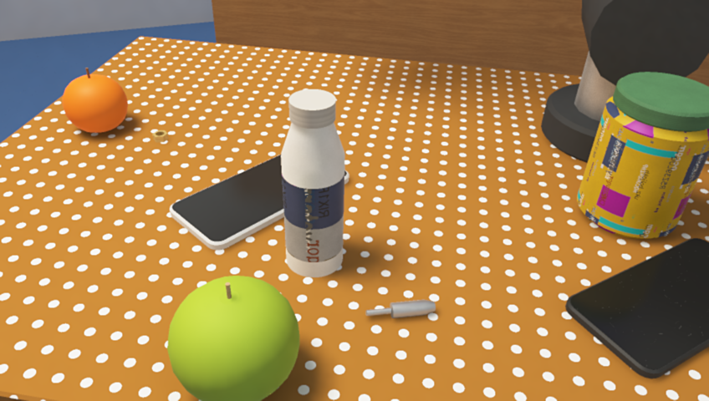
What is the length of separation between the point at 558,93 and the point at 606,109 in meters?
0.172

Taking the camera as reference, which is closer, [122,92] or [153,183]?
[153,183]

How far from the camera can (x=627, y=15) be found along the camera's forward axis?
49.4 centimetres

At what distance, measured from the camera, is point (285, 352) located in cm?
31.9

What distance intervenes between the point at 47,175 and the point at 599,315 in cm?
47.7

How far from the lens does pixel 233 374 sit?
30.3 centimetres

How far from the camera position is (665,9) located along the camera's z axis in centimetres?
48.5

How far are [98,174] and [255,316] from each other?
0.984 feet

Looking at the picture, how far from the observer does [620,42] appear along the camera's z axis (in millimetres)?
508

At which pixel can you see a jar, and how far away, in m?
[646, 154], 0.433 m

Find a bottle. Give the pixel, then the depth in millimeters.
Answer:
[313, 185], 384 millimeters

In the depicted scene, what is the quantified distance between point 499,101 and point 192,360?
0.497 m

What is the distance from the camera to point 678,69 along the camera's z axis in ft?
1.671

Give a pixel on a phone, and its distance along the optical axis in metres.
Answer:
(651, 309), 0.404 metres

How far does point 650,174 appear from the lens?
0.439 m

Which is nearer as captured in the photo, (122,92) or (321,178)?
(321,178)

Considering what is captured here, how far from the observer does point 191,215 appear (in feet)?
1.557

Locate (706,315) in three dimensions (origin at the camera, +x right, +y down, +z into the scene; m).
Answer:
(0.243, 0.079, 0.401)

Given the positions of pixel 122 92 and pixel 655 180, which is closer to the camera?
pixel 655 180

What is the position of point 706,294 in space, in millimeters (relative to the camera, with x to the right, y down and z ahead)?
(254, 68, 418)
